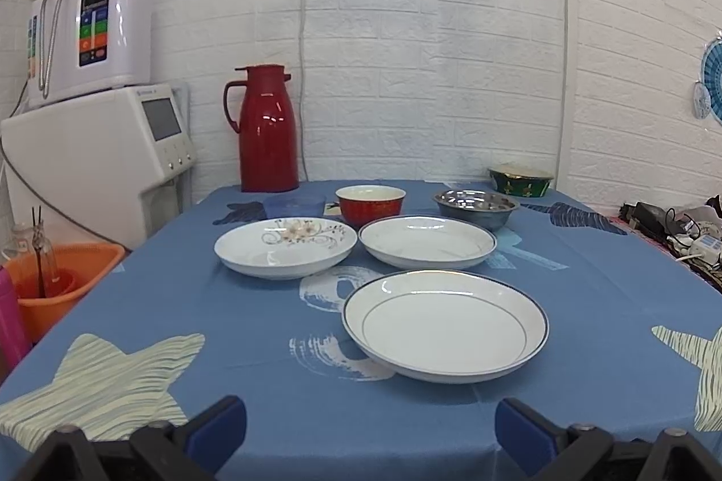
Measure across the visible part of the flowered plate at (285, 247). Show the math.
Actual size ≈ 17.5 cm
Edges: (214, 251), (354, 246)
Apparent size = √((354 − 214)² + (251 − 246)²) = 140 px
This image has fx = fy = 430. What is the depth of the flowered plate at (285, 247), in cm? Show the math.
Distance from the camera = focal length × actual size / apparent size = 430 × 17.5 / 140 = 53.8 cm
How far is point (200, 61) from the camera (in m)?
0.88
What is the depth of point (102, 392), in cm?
29.1
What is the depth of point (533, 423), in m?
0.11
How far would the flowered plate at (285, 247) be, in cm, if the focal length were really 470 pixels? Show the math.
Distance from the camera = focal length × actual size / apparent size = 470 × 17.5 / 140 = 58.8 cm
